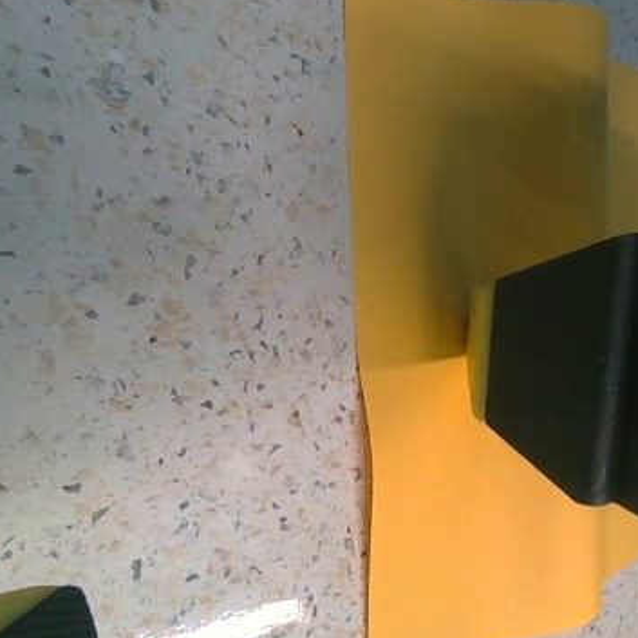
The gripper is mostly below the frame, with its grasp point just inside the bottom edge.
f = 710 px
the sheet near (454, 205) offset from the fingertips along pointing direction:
13.4 centimeters.
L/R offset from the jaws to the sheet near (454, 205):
0.7 centimeters to the right.
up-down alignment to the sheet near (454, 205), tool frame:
2.2 centimeters up.
